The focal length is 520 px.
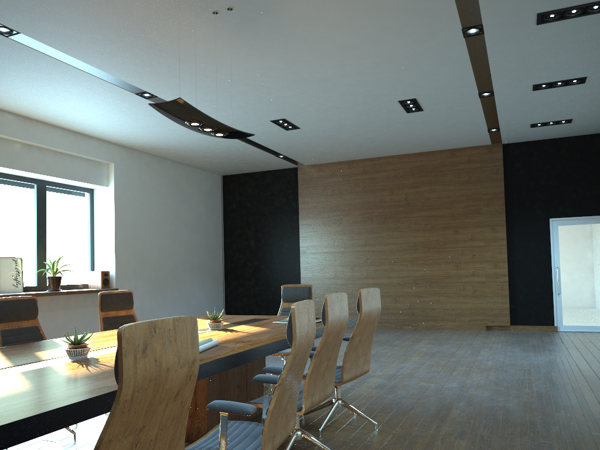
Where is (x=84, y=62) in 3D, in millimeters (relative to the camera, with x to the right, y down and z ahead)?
(-2461, -2126, 5933)

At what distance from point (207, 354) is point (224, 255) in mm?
9905

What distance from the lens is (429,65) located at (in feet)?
20.6

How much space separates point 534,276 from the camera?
33.1 ft

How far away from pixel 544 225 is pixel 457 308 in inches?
90.9

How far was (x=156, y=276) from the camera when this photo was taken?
1052 cm

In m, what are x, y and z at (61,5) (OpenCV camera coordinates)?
(-2.14, -2.19, 4.66)

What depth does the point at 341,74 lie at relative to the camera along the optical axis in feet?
21.2

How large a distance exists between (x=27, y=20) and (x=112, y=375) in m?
4.05

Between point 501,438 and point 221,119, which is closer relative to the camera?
point 501,438

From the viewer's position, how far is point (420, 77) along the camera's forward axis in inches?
262

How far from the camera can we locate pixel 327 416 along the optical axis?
4.11 m

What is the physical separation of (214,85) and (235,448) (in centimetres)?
528

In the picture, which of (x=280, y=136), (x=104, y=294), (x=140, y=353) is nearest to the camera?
(x=140, y=353)

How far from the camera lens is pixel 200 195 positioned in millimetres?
12094

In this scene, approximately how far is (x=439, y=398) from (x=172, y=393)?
3804mm

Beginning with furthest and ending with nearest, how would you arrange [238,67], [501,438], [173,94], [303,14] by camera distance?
[173,94]
[238,67]
[303,14]
[501,438]

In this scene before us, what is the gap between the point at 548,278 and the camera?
10.00 meters

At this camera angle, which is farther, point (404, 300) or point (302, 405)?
point (404, 300)

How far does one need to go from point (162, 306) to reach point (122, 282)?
4.12 ft

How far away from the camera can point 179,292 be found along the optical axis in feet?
36.7

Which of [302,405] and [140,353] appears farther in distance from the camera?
[302,405]

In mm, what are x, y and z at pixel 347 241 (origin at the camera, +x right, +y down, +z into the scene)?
(1046, -175, 11513)
